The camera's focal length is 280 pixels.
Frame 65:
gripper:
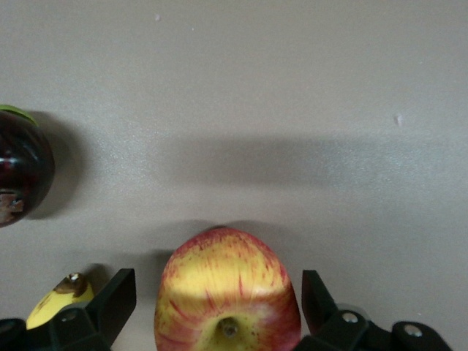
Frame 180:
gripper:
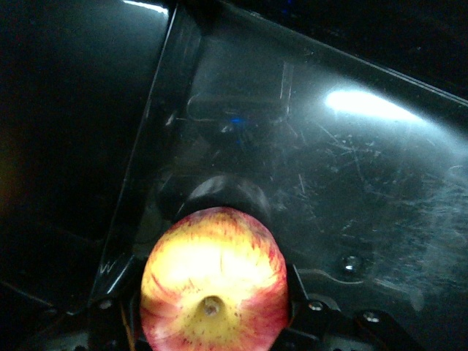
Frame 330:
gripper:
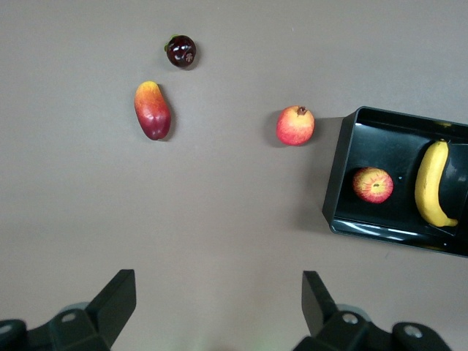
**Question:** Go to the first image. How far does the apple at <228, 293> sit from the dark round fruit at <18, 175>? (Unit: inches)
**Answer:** 4.3

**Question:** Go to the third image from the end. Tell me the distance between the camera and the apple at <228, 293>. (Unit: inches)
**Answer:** 4.6

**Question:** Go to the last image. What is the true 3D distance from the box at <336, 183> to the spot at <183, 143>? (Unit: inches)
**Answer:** 13.2

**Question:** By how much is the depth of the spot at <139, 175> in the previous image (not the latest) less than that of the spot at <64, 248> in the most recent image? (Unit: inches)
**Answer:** 20.3

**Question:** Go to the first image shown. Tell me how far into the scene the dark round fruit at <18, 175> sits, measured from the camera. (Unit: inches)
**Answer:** 5.1

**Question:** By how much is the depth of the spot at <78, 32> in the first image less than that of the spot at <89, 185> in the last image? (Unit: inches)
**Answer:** 19.5

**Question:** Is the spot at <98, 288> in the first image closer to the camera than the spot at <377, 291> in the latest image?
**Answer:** yep

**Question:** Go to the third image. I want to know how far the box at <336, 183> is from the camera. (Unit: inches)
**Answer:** 22.1

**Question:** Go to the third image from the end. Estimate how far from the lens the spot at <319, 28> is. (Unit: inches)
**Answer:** 6.8

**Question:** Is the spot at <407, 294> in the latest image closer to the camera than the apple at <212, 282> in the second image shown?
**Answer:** nope

